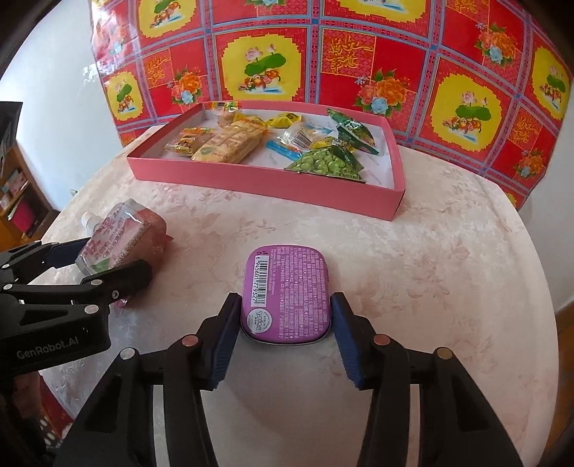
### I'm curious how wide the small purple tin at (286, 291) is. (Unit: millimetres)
45 mm.

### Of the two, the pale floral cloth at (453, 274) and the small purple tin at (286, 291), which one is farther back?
The pale floral cloth.

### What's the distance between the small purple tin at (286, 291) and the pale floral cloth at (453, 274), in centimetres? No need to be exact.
13 cm.

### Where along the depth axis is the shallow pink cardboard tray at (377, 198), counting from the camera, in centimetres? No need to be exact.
15 cm.

